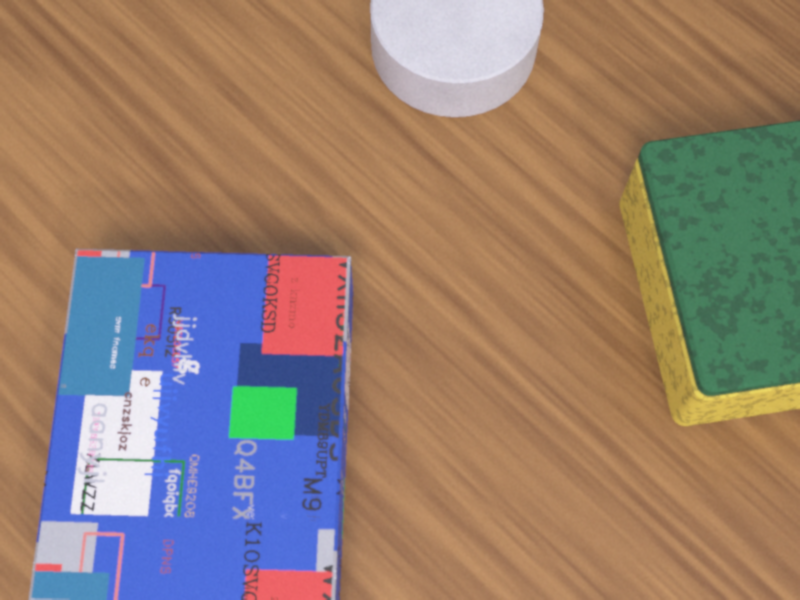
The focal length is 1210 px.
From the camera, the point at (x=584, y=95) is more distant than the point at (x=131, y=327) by 2.3 inches.
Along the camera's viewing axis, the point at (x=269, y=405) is 11.9 inches out.
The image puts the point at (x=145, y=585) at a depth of 11.2 inches.
